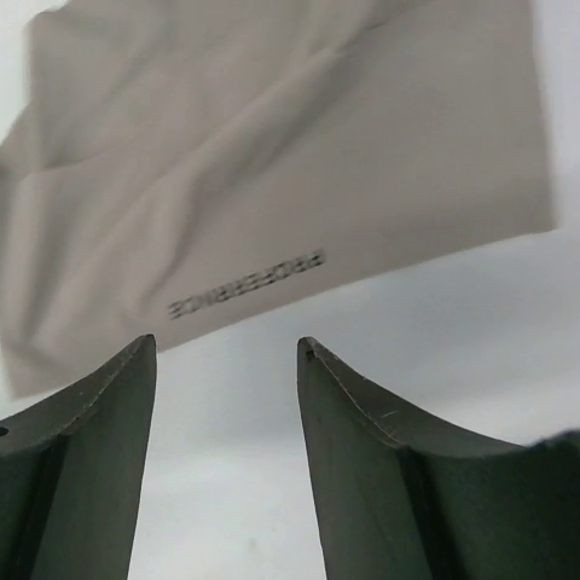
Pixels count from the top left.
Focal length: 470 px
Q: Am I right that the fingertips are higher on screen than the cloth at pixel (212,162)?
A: No
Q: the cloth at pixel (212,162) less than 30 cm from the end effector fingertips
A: Yes
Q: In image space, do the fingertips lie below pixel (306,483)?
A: No
